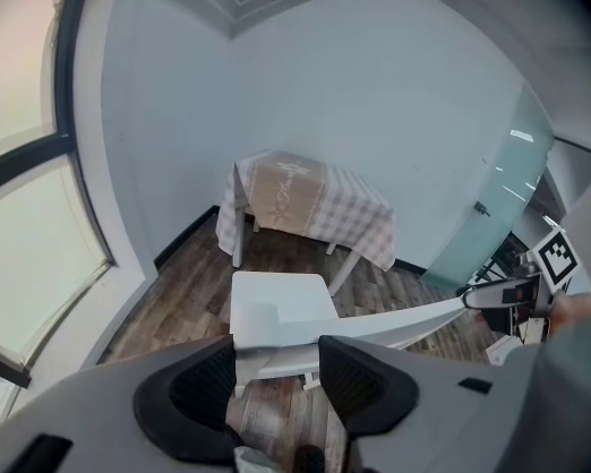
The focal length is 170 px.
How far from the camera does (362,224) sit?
857mm

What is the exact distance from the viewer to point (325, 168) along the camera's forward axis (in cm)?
110.7

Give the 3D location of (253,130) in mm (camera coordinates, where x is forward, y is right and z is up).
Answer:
(1252, -324, 859)

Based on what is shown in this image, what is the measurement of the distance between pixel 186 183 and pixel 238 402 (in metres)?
1.392

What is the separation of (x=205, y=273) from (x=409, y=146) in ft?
5.992

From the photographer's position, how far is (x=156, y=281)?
90.1 centimetres

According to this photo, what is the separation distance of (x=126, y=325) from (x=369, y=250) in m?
1.443

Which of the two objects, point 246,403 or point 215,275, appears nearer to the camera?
point 246,403

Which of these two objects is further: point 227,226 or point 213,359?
point 227,226

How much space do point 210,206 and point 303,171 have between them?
1175 mm

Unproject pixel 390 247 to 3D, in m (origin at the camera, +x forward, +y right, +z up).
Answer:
(0.830, 0.486, -0.048)

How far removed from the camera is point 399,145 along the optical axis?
1.193 metres

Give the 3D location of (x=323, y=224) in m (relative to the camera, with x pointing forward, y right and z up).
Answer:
(0.878, 0.142, 0.062)

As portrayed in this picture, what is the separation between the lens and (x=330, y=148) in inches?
50.27

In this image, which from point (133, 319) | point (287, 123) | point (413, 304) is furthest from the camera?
point (413, 304)

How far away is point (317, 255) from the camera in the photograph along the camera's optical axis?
1604 mm

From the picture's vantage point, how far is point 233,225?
2.927 ft

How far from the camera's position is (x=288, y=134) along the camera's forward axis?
1.248 metres

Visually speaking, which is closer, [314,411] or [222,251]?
[314,411]

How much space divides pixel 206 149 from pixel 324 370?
1.572 meters

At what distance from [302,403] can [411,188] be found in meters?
1.731

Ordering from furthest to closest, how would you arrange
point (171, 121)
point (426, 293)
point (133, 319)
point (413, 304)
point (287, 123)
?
1. point (426, 293)
2. point (413, 304)
3. point (287, 123)
4. point (171, 121)
5. point (133, 319)

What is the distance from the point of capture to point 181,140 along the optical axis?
0.905 m
